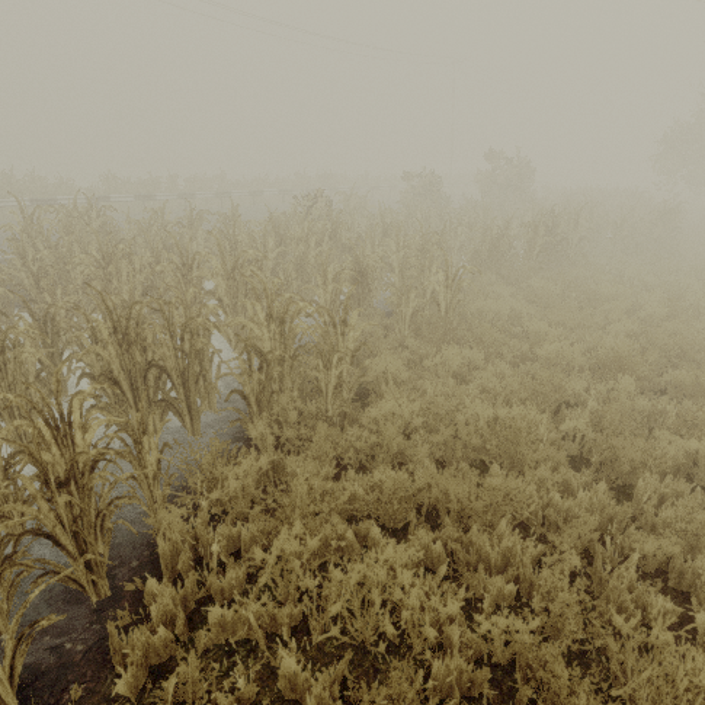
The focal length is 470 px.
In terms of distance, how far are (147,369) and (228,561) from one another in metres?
2.47

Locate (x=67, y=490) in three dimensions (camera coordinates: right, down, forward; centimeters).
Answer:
(-198, 96, 343)

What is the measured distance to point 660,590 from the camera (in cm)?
373

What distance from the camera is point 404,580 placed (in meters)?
3.16

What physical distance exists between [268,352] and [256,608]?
8.22 ft

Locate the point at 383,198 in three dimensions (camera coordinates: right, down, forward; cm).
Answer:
(222, -1081, 3200)

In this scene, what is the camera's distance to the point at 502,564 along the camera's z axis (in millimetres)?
3859

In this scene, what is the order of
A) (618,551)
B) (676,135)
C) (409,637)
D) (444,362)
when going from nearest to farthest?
(409,637) < (618,551) < (444,362) < (676,135)

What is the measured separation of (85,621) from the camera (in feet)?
12.0

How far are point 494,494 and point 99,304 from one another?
5.18m

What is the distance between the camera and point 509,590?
11.6 ft

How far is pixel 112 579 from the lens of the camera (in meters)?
4.00

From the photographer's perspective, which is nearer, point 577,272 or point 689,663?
point 689,663

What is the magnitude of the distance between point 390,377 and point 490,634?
339cm

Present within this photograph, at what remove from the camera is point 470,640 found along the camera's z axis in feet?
10.6

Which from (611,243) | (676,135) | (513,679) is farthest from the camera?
(676,135)

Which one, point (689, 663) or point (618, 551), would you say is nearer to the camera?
point (689, 663)

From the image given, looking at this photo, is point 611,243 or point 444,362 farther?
point 611,243

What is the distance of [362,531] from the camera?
4.11 meters

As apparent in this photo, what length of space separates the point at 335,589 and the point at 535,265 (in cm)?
1140

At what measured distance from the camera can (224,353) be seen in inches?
327

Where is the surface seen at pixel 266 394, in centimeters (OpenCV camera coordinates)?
(-94, 46, 531)
